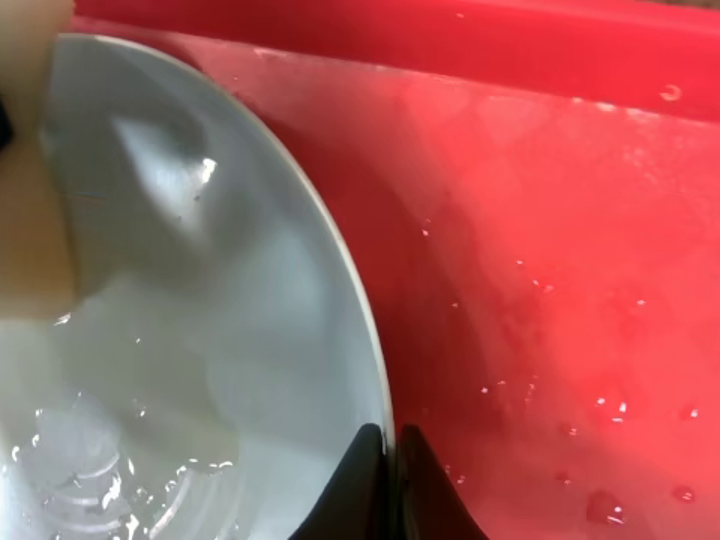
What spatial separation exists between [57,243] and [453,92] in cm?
10.6

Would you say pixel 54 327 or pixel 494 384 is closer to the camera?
pixel 494 384

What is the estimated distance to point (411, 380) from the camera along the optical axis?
10.9 centimetres

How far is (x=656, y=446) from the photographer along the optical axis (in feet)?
0.31

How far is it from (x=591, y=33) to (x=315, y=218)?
0.211 feet

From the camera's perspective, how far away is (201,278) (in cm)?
12.1

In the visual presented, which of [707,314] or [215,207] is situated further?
[215,207]

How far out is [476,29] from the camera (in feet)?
0.32

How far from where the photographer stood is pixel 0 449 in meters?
0.14

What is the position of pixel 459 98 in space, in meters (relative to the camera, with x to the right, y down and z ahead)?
(0.022, -0.038, 0.107)

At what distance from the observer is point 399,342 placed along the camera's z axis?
0.11m

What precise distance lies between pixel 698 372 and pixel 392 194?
0.07 metres

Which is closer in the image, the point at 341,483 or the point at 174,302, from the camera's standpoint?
the point at 341,483

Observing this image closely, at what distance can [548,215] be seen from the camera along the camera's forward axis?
101 mm

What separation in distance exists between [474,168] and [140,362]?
9.5 centimetres

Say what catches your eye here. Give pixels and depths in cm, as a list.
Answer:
- red tray floor (620, 332): 9.6 cm

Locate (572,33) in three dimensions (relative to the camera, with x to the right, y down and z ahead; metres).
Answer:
(0.041, -0.045, 0.090)

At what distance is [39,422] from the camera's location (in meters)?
0.14
